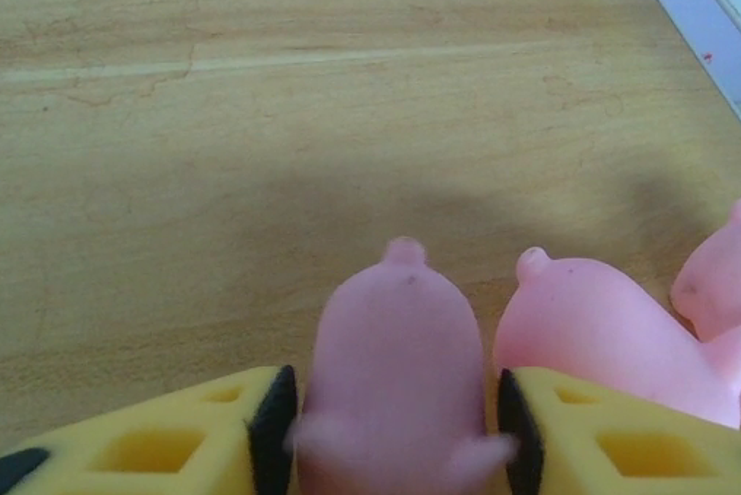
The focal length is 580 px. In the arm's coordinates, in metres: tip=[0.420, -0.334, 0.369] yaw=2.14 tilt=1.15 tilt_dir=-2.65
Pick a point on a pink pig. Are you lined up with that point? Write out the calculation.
Pink pig: at (390, 441)
Going straight down, the gripper lands at: (398, 358)
Offset right in the image ≈ -0.003 m
Offset up in the image ≈ -0.016 m
Image right, in the arm's axes = (cos(yaw), sin(yaw)) = (cos(2.14), sin(2.14)) = (-0.539, 0.842)
Image up, in the arm's axes = (-sin(yaw), cos(yaw)) = (-0.842, -0.539)
Move = offset right × image right + offset up × image up = -0.003 × (-0.539, 0.842) + (-0.016) × (-0.842, -0.539) = (0.015, 0.006) m
New position = tip + move = (0.420, -0.334) + (0.015, 0.006) = (0.435, -0.328) m
Distance to move = √(0.015² + 0.006²) = 0.016 m
Lined up (within 0.02 m)? 0.016 < 0.02, so yes
